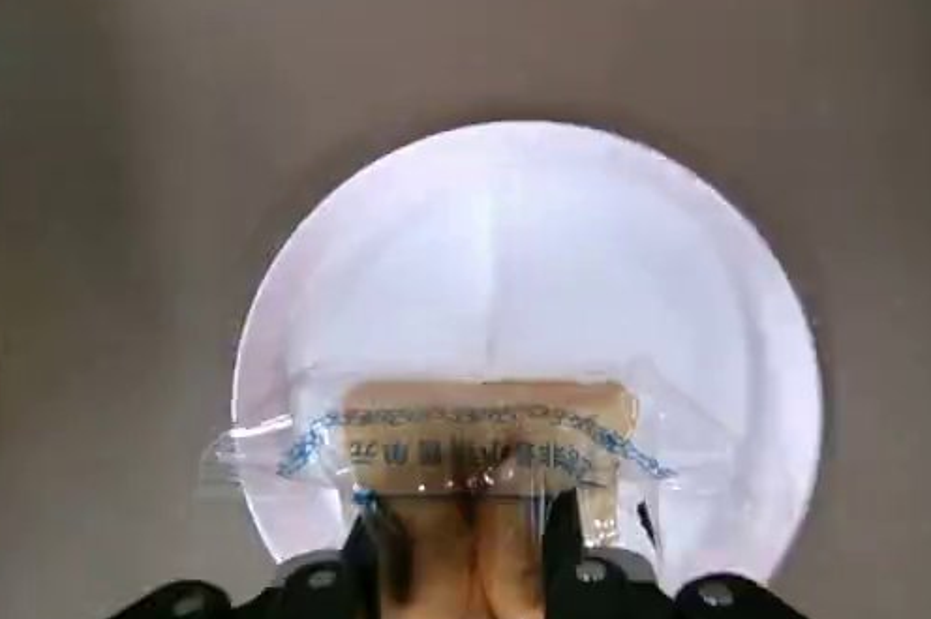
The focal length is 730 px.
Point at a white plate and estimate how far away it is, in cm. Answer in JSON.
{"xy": [625, 263], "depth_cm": 23.8}
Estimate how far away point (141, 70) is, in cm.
24.6
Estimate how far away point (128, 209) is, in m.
0.247
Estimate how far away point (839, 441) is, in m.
0.244
